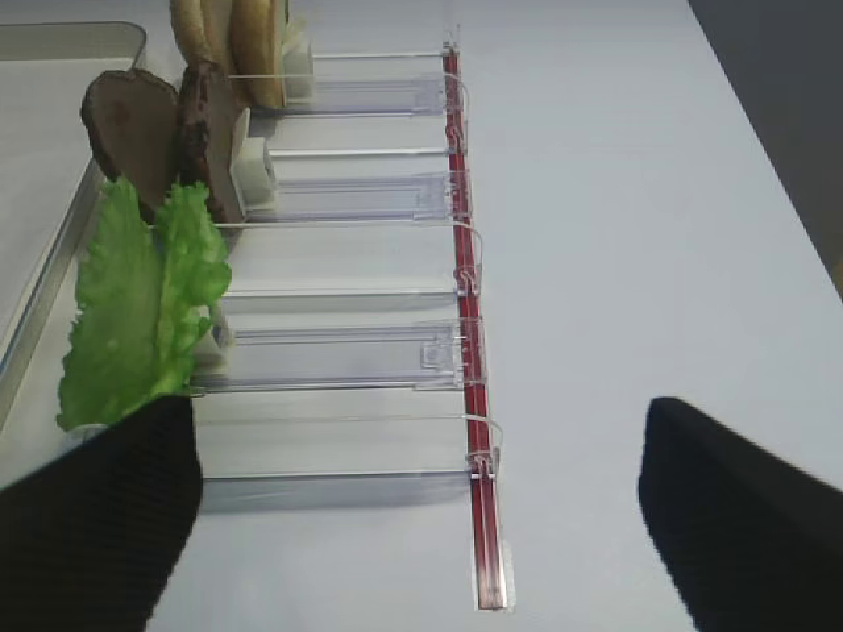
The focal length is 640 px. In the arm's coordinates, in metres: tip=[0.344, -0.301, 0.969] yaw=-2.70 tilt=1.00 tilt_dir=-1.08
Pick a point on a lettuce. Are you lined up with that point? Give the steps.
Lettuce: at (138, 310)
Where the gripper would land if lowered straight down: (448, 604)
Gap right in the image: about -0.102 m
Gap up in the image: about 0.076 m
Image right, in the arm's axes = (cos(yaw), sin(yaw)) = (cos(-2.70), sin(-2.70)) = (-0.904, -0.427)
Image up, in the arm's axes = (-sin(yaw), cos(yaw)) = (0.427, -0.904)
Move = gap right * image right + gap up * image up = -0.102 * (-0.904, -0.427) + 0.076 * (0.427, -0.904) = (0.125, -0.025) m
New position = tip + move = (0.344, -0.301) + (0.125, -0.025) = (0.469, -0.326) m
Distance to move = sqrt(0.125^2 + (-0.025)^2) = 0.127 m
Lined up (within 0.02 m)? 0.127 >= 0.02, so no
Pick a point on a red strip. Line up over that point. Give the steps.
Red strip: at (461, 263)
Where the gripper would land if lowered straight down: (448, 604)
Gap right in the image: about 0.011 m
Gap up in the image: about 0.180 m
Image right, in the arm's axes = (cos(yaw), sin(yaw)) = (cos(-2.70), sin(-2.70)) = (-0.904, -0.427)
Image up, in the arm's axes = (-sin(yaw), cos(yaw)) = (0.427, -0.904)
Move = gap right * image right + gap up * image up = 0.011 * (-0.904, -0.427) + 0.180 * (0.427, -0.904) = (0.067, -0.167) m
New position = tip + move = (0.344, -0.301) + (0.067, -0.167) = (0.411, -0.468) m
Distance to move = sqrt(0.067^2 + (-0.167)^2) = 0.180 m
Lined up already (within 0.02 m)? 0.180 >= 0.02, so no
